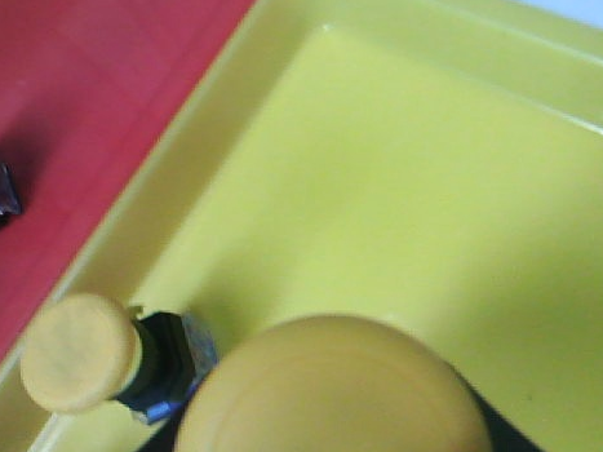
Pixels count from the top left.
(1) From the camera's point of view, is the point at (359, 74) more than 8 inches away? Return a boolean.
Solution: True
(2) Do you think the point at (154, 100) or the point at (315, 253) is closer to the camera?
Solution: The point at (315, 253) is closer to the camera.
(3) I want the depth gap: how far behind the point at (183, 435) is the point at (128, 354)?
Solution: The point at (128, 354) sits 4.7 inches further back.
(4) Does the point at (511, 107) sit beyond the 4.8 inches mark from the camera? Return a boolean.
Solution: True
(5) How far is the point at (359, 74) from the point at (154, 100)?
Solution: 4.0 inches or so.
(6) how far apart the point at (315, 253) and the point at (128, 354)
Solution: Roughly 3.9 inches in a straight line.
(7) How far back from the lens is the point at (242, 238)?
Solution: Maybe 11.2 inches.
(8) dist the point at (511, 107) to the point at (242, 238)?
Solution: Roughly 5.1 inches.
